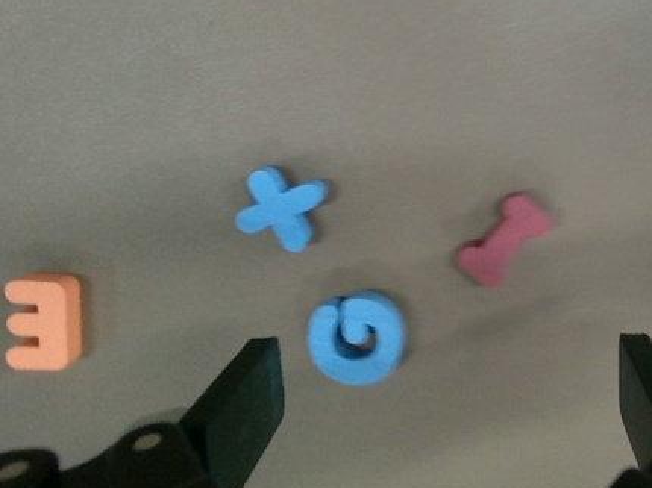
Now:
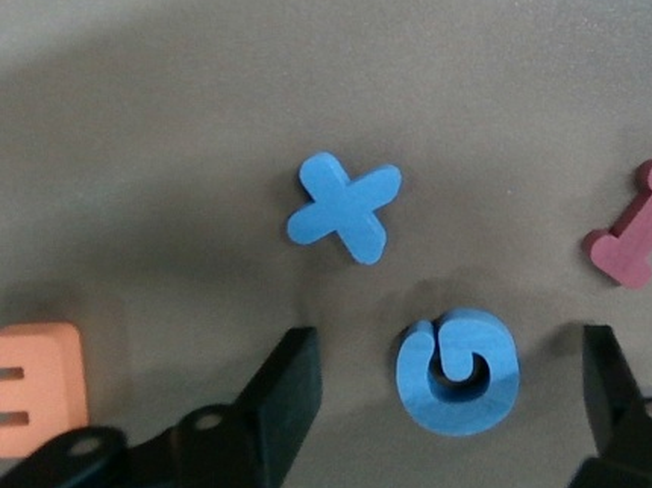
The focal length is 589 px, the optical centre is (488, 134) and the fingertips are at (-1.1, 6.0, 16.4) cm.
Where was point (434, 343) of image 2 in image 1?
[336, 314]
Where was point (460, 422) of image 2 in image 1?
[355, 374]
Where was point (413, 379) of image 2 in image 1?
[320, 340]
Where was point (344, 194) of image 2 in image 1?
[280, 199]
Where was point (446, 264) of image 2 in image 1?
[354, 257]
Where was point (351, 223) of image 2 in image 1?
[283, 221]
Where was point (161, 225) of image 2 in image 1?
[144, 209]
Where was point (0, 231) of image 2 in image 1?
[26, 202]
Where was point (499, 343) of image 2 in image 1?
[386, 318]
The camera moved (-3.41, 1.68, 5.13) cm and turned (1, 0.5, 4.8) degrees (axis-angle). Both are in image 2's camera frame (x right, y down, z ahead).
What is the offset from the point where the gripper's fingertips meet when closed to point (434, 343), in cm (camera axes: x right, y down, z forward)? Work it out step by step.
Match in image 1: (336, 314)
Lens distortion: small
Without the rotation = (336, 314) rotated by (-1, -0.5, -4.8) degrees = (346, 338)
Parallax in x = 346 - 434 = -88 px
Pixels from centre = 346 - 488 = -142 px
Depth = (focal length × move right - pixels from centre × move ahead) / parallax = (589 × (-3.41) - (-142) × 5.13) / (-88) = (-2008.49 - (-728.46)) / (-88) = -1280.03 / (-88) = 14.5 cm
Right of the camera = (x - centre x) × depth / focal length = (434 - 488) × 14.5 / 589 = -1.3 cm
Down from the camera = (y - centre y) × depth / focal length = (343 - 134) × 14.5 / 589 = 5.1 cm
From the fingertips = (right, down, depth) - fingertips = (-1.3, 5.1, 14.5) - (-1.1, 6.0, 16.4) = (-0.2, -0.9, -1.9) cm
Would closing now pinch that exact spot? yes
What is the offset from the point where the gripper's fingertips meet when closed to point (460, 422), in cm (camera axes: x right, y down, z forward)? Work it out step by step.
Match in image 1: (355, 374)
Lens distortion: small
Without the rotation = (355, 374) rotated by (-1, -0.5, -4.8) degrees = (370, 397)
Parallax in x = 370 - 460 = -90 px
Pixels from centre = 370 - 488 = -118 px
Depth = (focal length × move right - pixels from centre × move ahead) / parallax = (589 × (-3.41) - (-118) × 5.13) / (-90) = (-2008.49 - (-605.34)) / (-90) = -1403.15 / (-90) = 15.6 cm
Right of the camera = (x - centre x) × depth / focal length = (460 - 488) × 15.6 / 589 = -0.7 cm
Down from the camera = (y - centre y) × depth / focal length = (422 - 134) × 15.6 / 589 = 7.6 cm
From the fingertips = (right, down, depth) - fingertips = (-0.7, 7.6, 15.6) - (-1.1, 6.0, 16.4) = (0.4, 1.6, -0.8) cm
Would closing now pinch that exact spot? maybe
